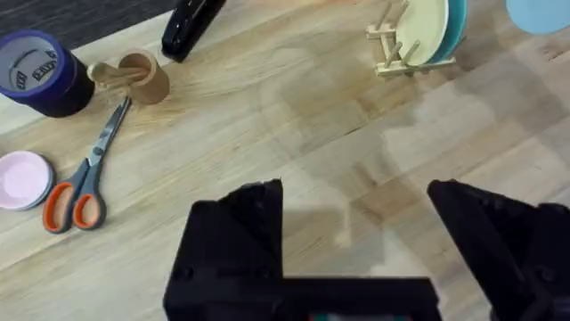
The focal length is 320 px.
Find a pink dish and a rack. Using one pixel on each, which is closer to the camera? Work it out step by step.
Pink dish: at (21, 178), depth ≈ 44.2 cm
Rack: at (391, 49), depth ≈ 52.0 cm
Compare the depths: 44.2 < 52.0
Closer: pink dish
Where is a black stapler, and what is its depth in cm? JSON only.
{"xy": [192, 21], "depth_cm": 49.4}
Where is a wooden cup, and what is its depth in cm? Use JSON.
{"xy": [142, 80], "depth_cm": 43.5}
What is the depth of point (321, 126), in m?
0.489
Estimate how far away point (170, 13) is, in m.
0.532
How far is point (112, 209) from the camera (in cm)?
44.7
